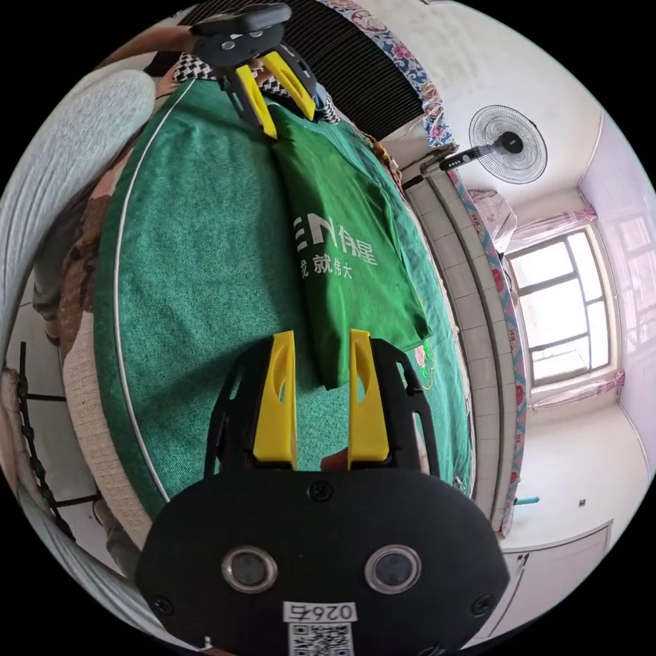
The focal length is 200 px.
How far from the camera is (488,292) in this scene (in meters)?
1.155

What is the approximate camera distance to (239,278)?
0.528 feet

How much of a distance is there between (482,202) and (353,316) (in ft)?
8.793

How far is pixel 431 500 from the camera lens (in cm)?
3.8

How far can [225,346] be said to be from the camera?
0.460 ft

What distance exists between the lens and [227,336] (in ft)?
0.469

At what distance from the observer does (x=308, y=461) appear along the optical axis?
16.6 centimetres

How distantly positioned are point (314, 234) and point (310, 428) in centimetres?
19.9

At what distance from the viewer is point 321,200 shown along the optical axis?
0.211 meters

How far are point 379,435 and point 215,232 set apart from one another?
19.0 cm

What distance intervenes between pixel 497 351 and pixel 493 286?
18.52 inches

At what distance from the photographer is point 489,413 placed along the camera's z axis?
122.0cm

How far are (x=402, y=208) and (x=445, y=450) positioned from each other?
78.1cm

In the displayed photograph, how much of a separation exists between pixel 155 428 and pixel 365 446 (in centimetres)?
12.5

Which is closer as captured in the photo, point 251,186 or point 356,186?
point 251,186

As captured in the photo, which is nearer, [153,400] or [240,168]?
[153,400]

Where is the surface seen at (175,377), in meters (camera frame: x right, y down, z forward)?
(-0.101, 0.031, 0.108)

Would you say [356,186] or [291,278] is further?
[356,186]

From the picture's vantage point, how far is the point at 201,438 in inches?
4.24

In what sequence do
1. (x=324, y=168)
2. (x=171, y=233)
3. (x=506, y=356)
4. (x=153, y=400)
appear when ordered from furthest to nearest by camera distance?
(x=506, y=356)
(x=324, y=168)
(x=171, y=233)
(x=153, y=400)

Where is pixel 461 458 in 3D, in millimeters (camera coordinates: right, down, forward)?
(468, 445, 513)

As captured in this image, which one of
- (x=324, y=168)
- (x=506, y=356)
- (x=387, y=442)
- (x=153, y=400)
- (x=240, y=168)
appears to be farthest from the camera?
(x=506, y=356)

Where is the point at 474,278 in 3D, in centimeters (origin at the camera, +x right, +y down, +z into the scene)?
(105.5, -37.2, 120.9)
